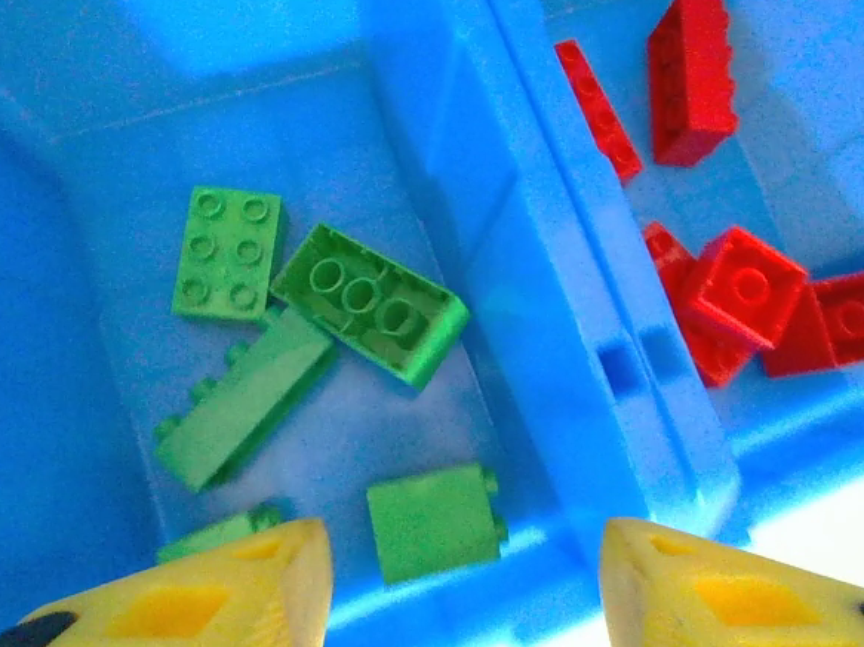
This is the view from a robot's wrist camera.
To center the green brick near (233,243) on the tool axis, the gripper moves 8.3 cm to the left and 1.0 cm up.
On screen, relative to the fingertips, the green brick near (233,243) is higher.
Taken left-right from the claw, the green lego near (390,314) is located 2.3 cm to the left.
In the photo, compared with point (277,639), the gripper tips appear higher.
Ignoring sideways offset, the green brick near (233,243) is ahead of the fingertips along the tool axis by 13.5 cm.
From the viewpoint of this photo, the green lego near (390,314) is 18.9 cm away.
